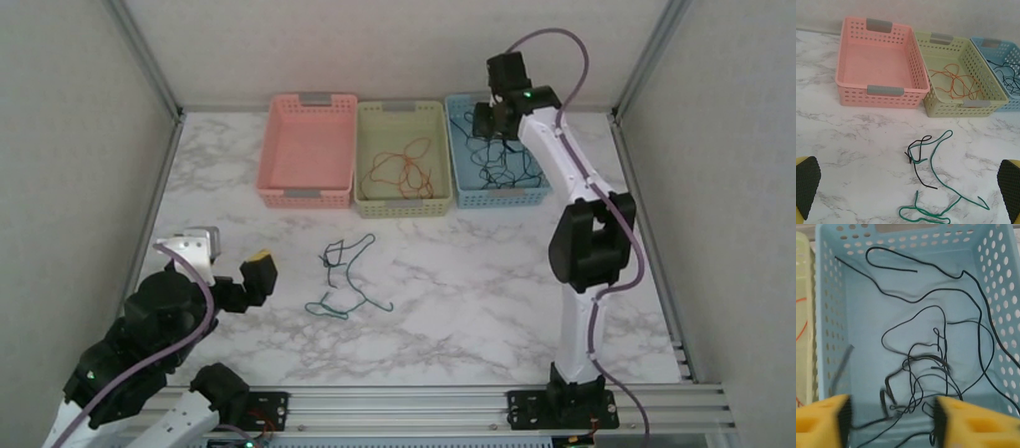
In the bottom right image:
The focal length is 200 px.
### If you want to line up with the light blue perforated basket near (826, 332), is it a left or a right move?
Left, judging by the image.

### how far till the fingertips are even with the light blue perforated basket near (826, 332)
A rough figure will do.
12 cm along the approach axis.

